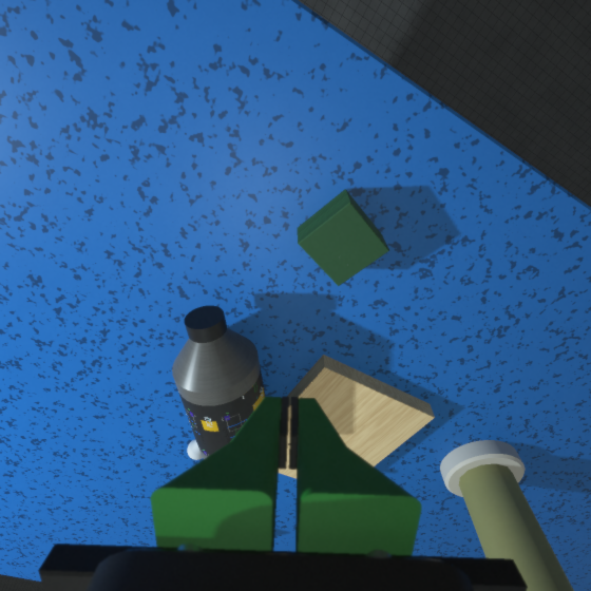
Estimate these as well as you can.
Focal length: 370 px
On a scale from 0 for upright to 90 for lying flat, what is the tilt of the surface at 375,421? 90 deg.
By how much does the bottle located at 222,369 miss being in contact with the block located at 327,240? 8 centimeters.
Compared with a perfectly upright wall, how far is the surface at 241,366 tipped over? 27 deg.
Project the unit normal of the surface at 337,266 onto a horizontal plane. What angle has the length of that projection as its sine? 0 deg.
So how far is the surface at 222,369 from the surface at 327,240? 12 centimeters.
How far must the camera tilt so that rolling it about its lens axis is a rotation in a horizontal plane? 33 deg.
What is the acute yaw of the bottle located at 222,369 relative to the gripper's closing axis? 84 deg.
